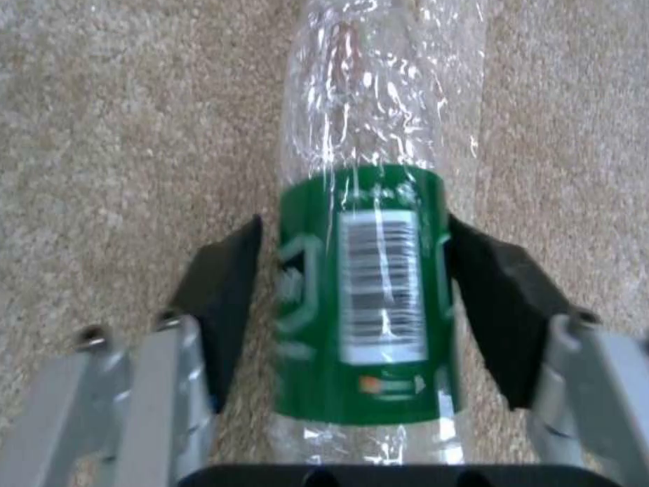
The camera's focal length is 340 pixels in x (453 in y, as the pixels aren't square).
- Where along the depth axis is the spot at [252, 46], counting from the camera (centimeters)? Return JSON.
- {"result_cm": 16.5}
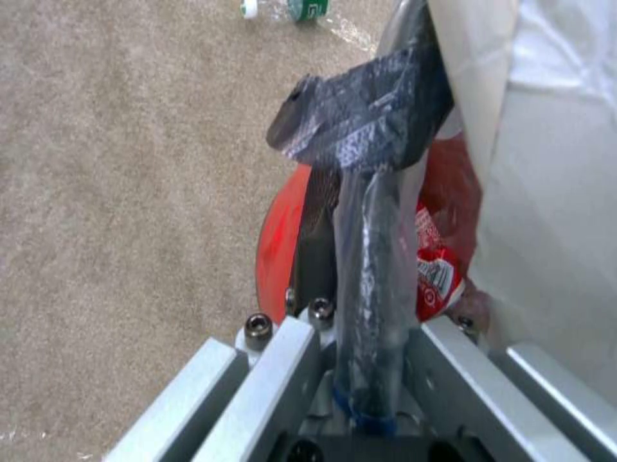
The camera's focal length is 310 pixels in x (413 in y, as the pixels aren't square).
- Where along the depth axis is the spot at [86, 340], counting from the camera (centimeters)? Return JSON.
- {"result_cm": 33.9}
